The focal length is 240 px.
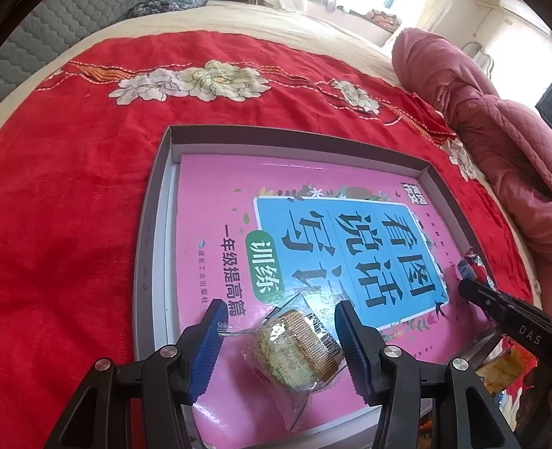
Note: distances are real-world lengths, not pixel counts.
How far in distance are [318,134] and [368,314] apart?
0.518 ft

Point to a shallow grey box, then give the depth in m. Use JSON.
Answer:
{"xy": [149, 226], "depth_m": 0.123}

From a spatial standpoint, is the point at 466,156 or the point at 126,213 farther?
the point at 466,156

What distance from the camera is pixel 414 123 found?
15.07 inches

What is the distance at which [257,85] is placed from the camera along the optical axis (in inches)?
10.94

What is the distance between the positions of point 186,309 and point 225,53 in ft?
1.333

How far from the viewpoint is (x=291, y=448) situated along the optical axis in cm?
8.3

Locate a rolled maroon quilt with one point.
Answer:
(501, 133)

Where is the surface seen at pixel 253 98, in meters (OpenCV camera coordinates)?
(-0.029, -0.153, 0.260)

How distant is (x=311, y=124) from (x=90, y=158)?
0.229 meters

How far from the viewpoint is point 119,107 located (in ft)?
0.656

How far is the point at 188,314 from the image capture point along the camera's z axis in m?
0.119

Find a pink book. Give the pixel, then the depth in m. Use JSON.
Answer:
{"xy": [219, 195], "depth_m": 0.173}

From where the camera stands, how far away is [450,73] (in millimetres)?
441

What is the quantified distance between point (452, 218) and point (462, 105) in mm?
547

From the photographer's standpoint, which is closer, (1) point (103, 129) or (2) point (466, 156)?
(1) point (103, 129)

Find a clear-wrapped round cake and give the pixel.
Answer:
(292, 352)

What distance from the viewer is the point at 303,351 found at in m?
0.091

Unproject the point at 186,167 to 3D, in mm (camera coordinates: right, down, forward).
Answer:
(-72, -46, 179)

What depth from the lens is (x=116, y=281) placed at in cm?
11.5

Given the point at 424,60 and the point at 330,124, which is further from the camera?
the point at 424,60
